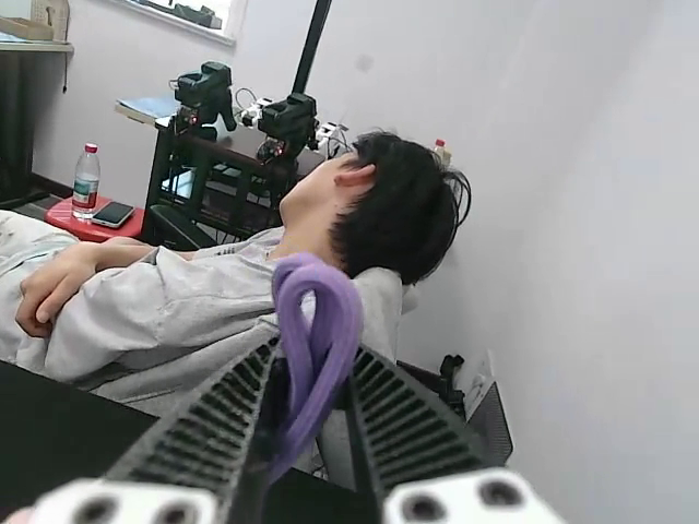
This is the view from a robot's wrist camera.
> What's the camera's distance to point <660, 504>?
688 millimeters
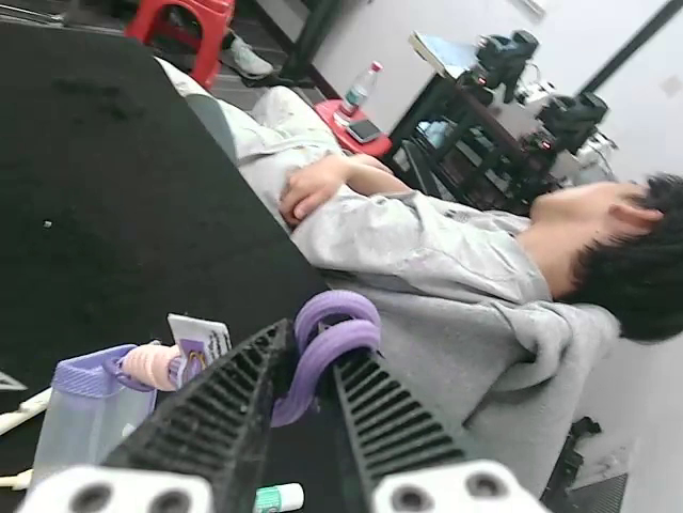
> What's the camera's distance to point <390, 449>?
88 millimeters
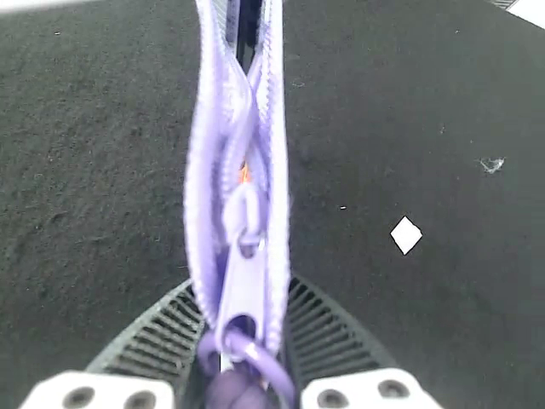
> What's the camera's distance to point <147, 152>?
285 millimeters
